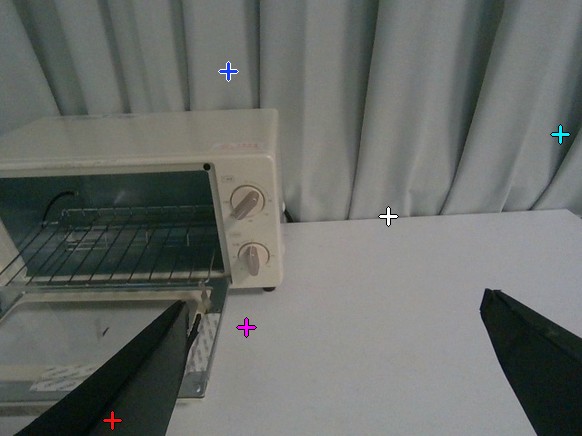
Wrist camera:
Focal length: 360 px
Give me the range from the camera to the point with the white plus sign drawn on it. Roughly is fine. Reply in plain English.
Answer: Roughly 65 centimeters.
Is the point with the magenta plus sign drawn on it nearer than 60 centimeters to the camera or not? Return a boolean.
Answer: True
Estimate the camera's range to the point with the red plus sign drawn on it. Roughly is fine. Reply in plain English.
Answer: The depth is 6 centimeters.
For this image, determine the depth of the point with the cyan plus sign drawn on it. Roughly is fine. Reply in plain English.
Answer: I'd estimate 57 centimeters.
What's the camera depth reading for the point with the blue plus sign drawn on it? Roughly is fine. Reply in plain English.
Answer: Close to 50 centimeters.
